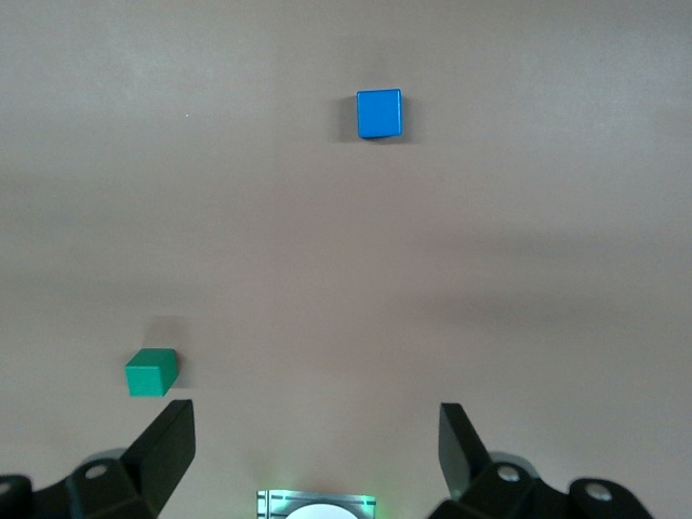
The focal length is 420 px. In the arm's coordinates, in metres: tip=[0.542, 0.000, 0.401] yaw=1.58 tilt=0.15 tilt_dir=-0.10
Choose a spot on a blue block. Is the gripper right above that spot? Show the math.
Blue block: pixel (381, 119)
Spot straight below the gripper: (342, 226)
Offset right in the image ≈ 0.047 m
Offset up in the image ≈ 0.132 m
Image right, in the arm's axes = (cos(yaw), sin(yaw)) = (cos(1.58), sin(1.58)) = (-0.009, 1.000)
Image up, in the arm's axes = (-sin(yaw), cos(yaw)) = (-1.000, -0.009)
Move = offset right × image right + offset up × image up = 0.047 × (-0.009, 1.000) + 0.132 × (-1.000, -0.009) = (-0.132, 0.046) m
Target = tip + move = (0.542, 0.000) + (-0.132, 0.046) = (0.410, 0.046) m
Distance to move = √((-0.132)² + 0.046²) = 0.140 m
Lined up (within 0.02 m)? 0.140 ≥ 0.02, so no
